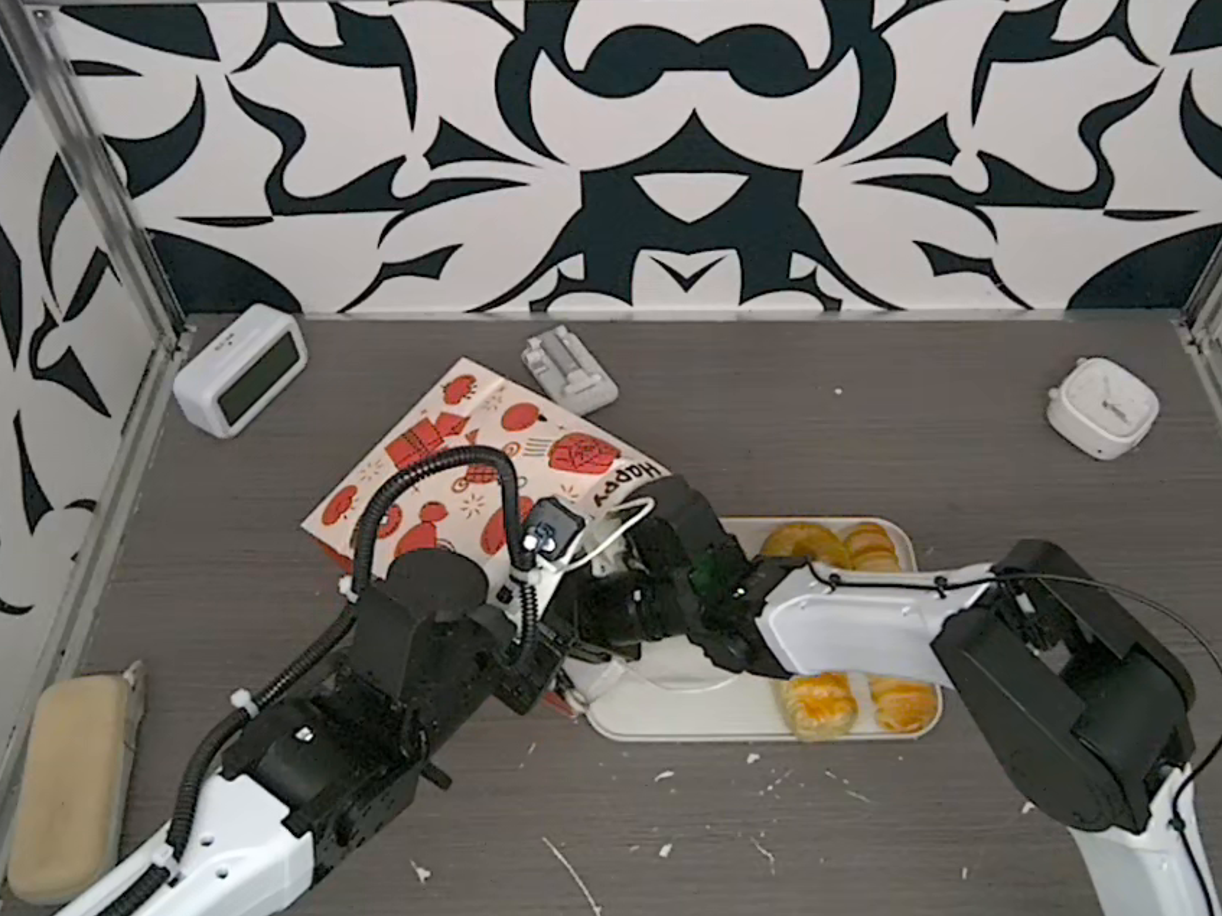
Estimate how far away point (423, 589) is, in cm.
58.9
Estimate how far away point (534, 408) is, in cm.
94.0
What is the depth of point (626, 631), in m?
0.837
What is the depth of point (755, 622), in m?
0.727
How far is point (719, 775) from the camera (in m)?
0.899
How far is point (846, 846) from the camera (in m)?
0.867
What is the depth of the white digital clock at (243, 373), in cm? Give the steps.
Endpoints: (192, 424), (294, 322)
Actual size: about 14.3 cm
Size in the image = sqrt((294 - 192)^2 + (424 - 322)^2) = 144 px
Focal length: about 1090 px
Distance = focal length * actual size / size in the image = 1090 * 14.3 / 144 = 108.2 cm
